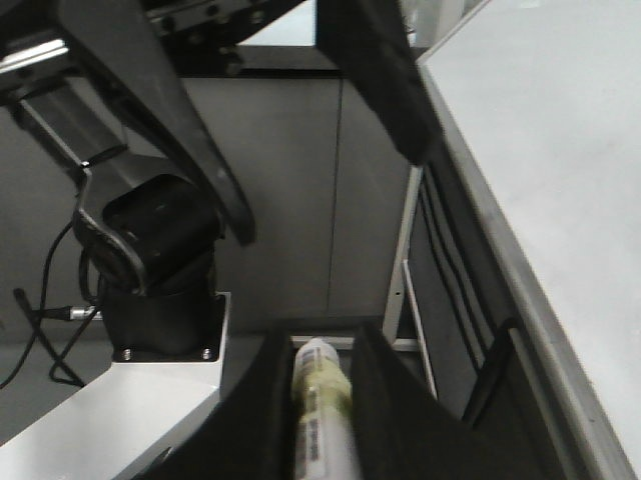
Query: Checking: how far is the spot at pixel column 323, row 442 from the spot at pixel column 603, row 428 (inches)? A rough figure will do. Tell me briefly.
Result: 11 inches or so.
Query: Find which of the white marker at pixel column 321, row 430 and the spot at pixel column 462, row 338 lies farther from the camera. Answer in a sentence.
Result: That's the spot at pixel column 462, row 338.
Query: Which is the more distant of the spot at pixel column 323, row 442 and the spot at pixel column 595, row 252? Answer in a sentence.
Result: The spot at pixel column 595, row 252 is the farther one.
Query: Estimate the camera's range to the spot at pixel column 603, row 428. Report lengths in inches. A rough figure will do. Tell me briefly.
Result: Looks like 12 inches.
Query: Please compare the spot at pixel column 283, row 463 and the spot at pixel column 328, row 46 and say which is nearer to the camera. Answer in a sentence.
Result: The spot at pixel column 283, row 463 is nearer the lens.
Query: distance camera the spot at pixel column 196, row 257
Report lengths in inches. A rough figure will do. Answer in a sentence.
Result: The depth is 16 inches.
